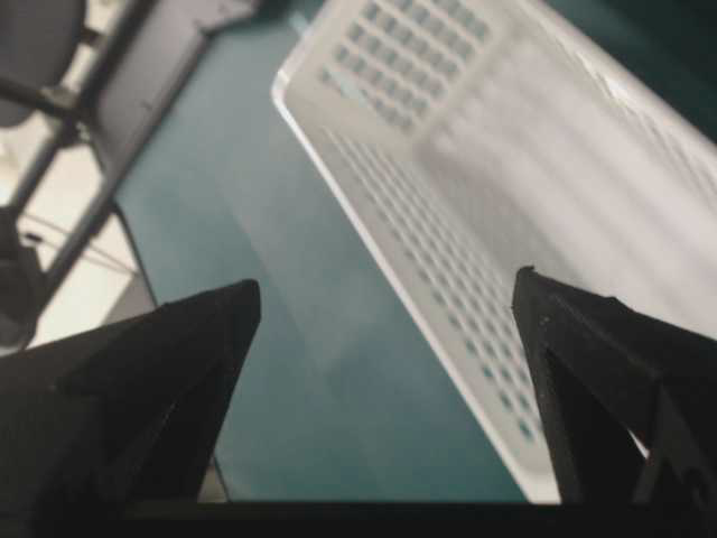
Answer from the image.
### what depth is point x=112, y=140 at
29.5 in

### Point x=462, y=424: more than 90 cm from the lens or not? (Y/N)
N

